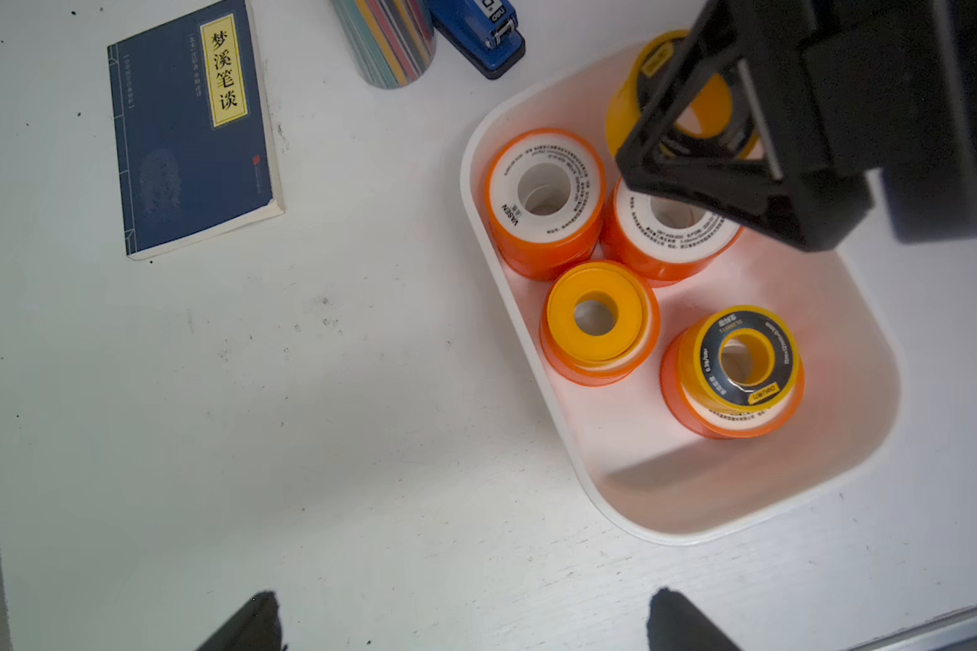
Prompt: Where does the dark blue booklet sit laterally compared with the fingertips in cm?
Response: Left: 23.0 cm

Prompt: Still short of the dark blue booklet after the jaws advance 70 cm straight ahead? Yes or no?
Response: No

